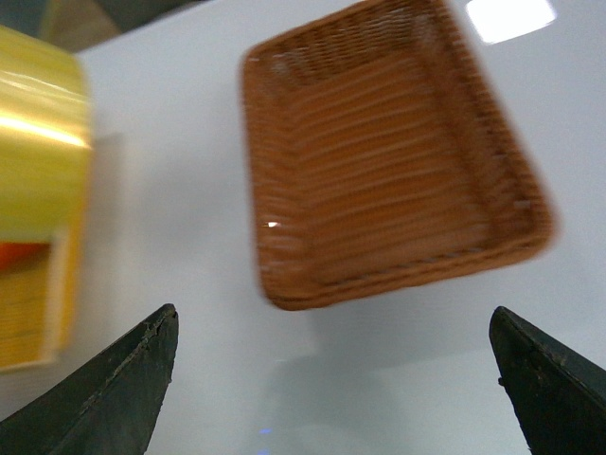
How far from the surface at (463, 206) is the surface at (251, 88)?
Close to 27.6 cm.
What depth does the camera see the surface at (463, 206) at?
Approximately 37.1 cm.
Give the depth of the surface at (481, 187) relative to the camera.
The camera is 35.4 cm from the surface at (481, 187).
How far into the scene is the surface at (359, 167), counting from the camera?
Close to 42.2 cm.
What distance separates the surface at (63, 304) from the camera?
The camera is 39.0 cm from the surface at (63, 304).
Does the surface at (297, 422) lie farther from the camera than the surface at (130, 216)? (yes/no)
no
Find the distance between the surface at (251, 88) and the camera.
The depth is 45.0 cm.
